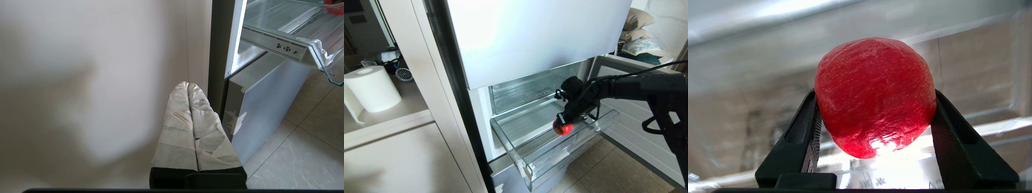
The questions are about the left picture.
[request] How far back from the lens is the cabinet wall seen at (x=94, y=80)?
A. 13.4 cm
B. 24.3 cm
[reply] B
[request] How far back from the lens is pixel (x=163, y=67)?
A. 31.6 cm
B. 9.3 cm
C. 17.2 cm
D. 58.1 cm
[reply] A
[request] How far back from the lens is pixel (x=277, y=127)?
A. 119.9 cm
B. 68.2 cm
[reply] A
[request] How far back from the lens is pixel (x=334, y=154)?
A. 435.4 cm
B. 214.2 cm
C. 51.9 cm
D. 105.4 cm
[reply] D
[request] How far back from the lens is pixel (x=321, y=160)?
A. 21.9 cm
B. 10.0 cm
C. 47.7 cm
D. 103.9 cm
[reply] D
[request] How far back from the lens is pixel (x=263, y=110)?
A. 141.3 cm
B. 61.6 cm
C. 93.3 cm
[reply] B
